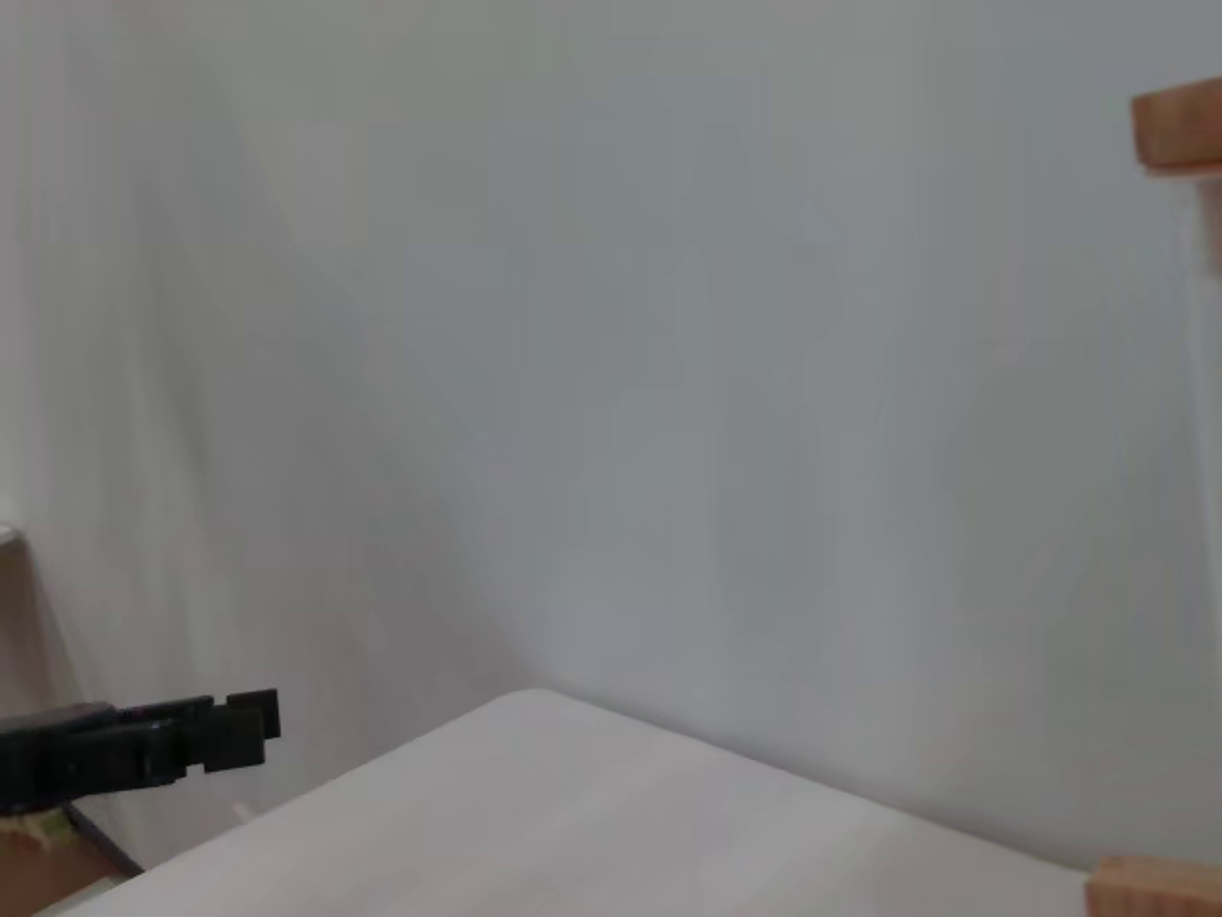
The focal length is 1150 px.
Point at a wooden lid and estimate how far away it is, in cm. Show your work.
Pixel: (1177, 123)
Edges: (1177, 88), (1177, 174)
Size in pixels = 174 - 88 = 86 px
Real size ~ 1.4 cm
Depth = focal length * real size / size in pixels = 1150 * 1.4 / 86 = 18.7 cm
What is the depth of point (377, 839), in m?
0.661
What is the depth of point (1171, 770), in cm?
47.3
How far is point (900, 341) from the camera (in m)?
0.502
